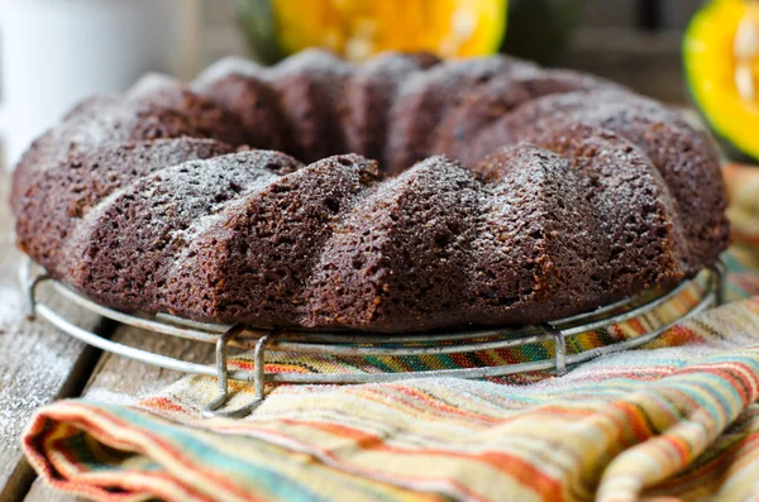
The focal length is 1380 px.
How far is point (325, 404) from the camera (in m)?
0.434
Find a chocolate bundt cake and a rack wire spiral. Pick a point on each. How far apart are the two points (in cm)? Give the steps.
Chocolate bundt cake: at (371, 192), depth ≈ 49.1 cm
Rack wire spiral: at (364, 340), depth ≈ 47.1 cm
Difference across the image ≈ 5.1 cm
Depth difference = 49.1 - 47.1 = 2.0 cm
Straight-line distance = √(difference across the image² + depth difference²) = √(5.1² + 2.0²) = 5.5 cm
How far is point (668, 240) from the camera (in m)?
0.499
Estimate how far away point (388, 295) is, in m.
0.458
